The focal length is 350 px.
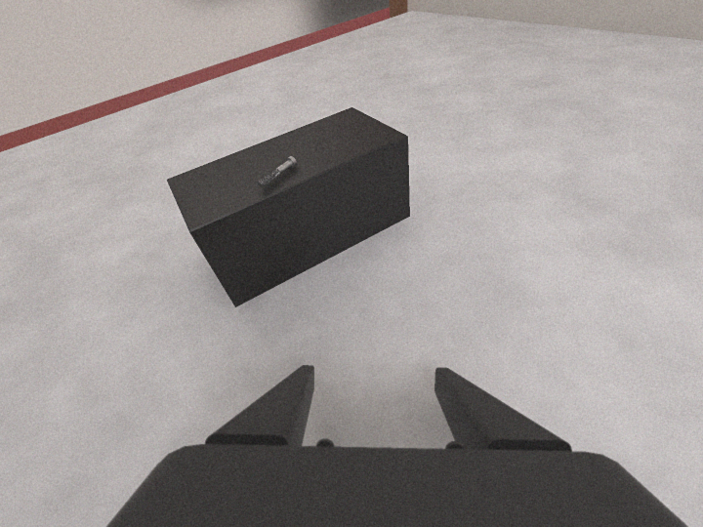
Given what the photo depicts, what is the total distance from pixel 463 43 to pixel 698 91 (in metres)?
0.308

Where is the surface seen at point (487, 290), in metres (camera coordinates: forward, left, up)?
(0.206, -0.080, -0.016)

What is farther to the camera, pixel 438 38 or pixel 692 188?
pixel 438 38

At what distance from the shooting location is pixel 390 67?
50.3 cm

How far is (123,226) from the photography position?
308 mm

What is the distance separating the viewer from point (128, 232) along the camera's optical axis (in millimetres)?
300

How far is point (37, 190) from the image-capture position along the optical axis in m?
0.381

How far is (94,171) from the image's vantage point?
1.299 feet

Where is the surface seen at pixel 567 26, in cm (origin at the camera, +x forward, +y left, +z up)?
(52.1, -32.1, 35.2)

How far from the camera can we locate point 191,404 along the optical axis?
18.2 centimetres

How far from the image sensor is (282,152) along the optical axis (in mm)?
224

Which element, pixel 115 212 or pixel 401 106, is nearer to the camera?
pixel 115 212

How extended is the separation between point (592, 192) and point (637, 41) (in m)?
0.352

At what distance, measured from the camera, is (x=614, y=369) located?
16.5 cm

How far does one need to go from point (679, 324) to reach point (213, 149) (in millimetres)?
416

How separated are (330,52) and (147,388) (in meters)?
0.598

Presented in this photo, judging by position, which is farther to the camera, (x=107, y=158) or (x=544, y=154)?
(x=107, y=158)
